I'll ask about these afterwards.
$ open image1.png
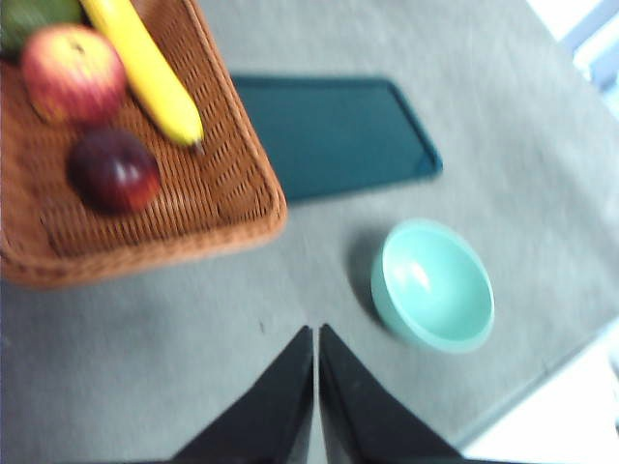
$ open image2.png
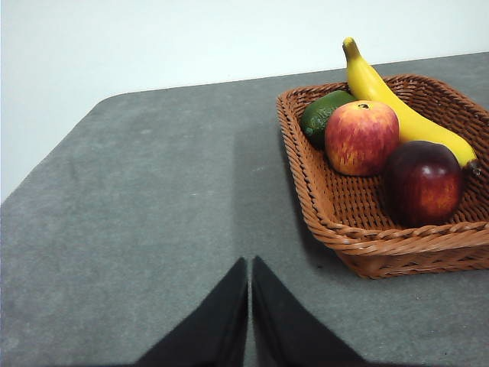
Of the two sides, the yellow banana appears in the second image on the right.
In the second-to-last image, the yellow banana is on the left.
